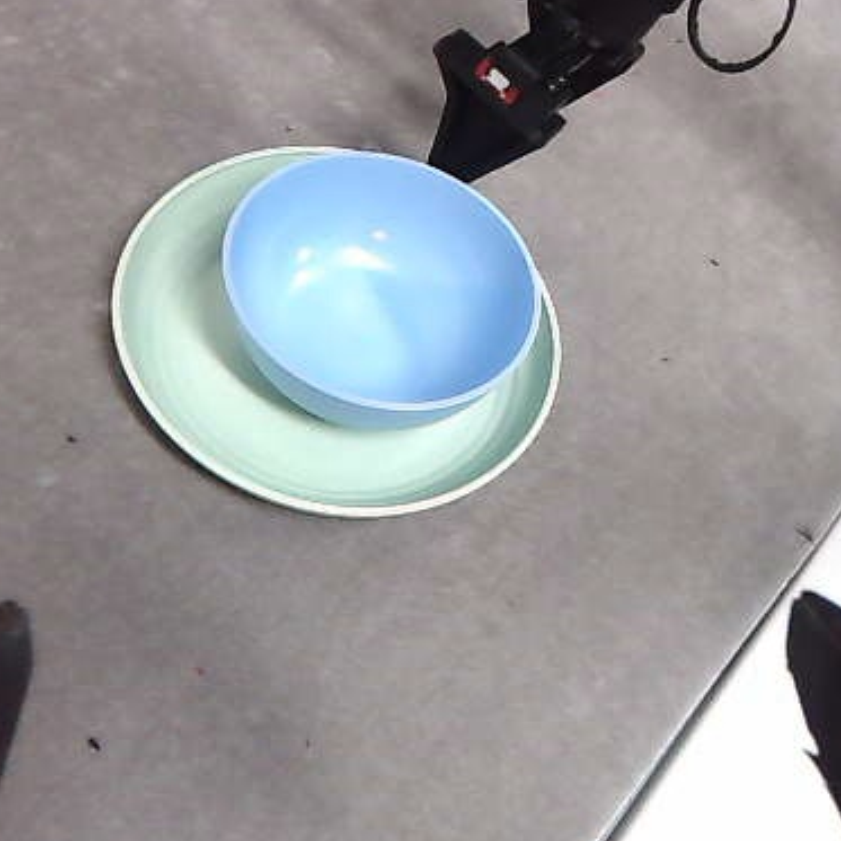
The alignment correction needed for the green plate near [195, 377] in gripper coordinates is 4 inches left and 3 inches down.
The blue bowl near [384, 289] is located 14 inches from the end effector's fingertips.
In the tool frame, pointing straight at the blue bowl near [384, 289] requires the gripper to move down.
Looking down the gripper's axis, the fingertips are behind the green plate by 12 inches.
